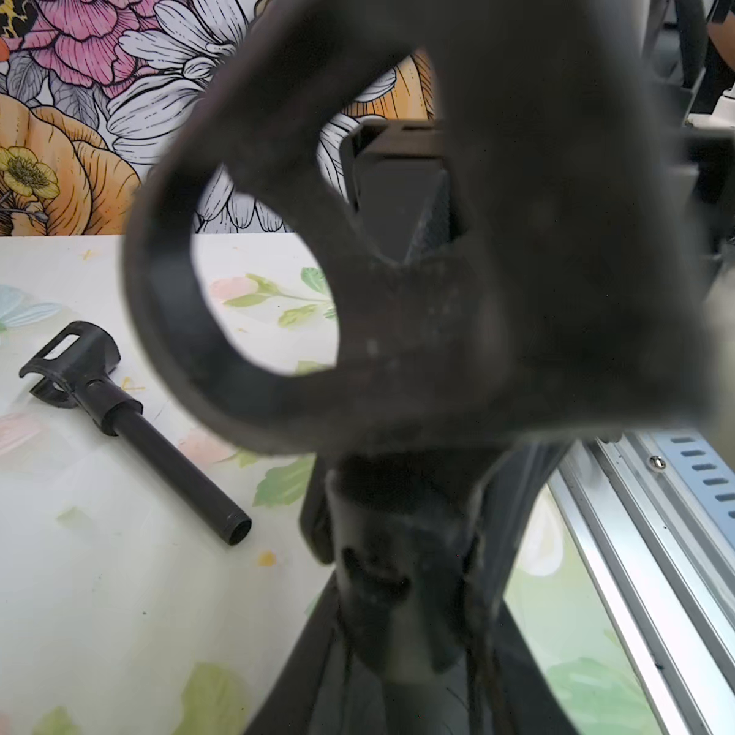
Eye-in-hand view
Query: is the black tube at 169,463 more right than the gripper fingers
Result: no
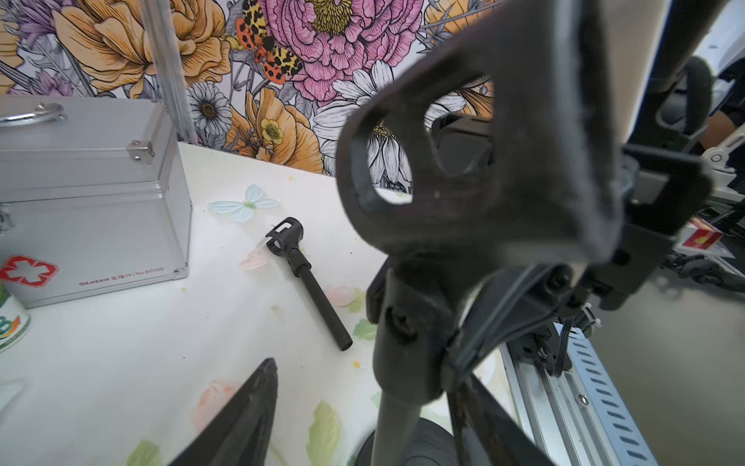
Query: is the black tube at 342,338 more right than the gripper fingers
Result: no
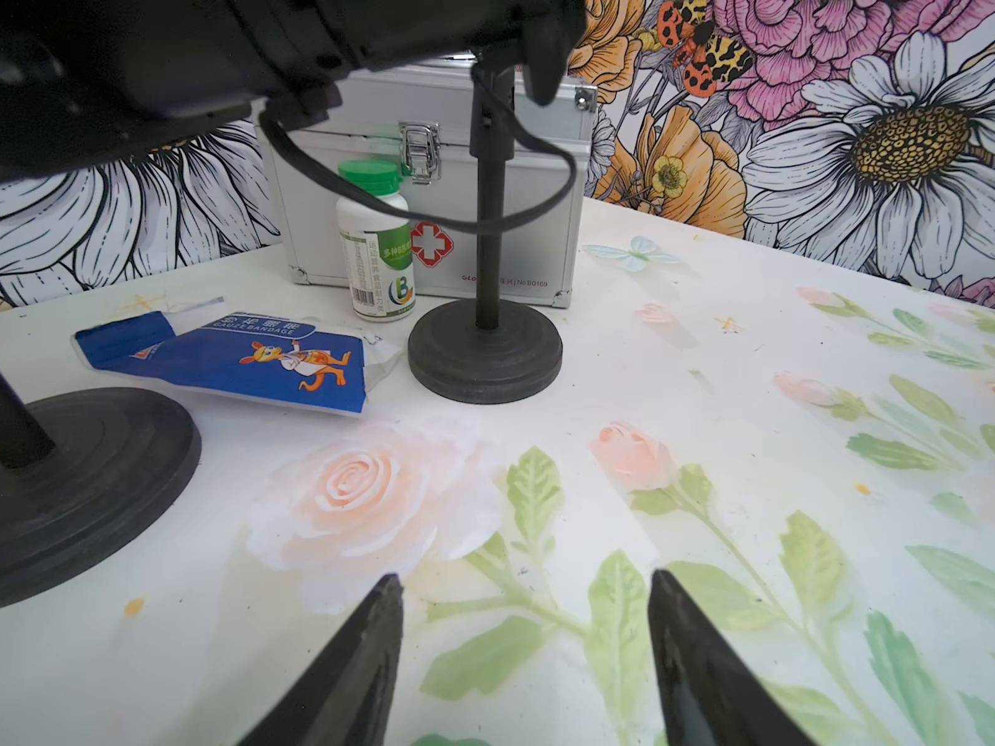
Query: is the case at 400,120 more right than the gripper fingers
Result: no
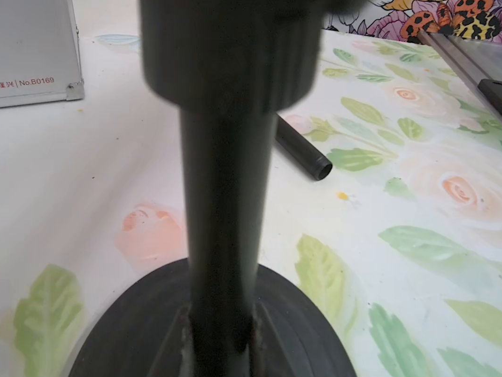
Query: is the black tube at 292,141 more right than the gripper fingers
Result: yes
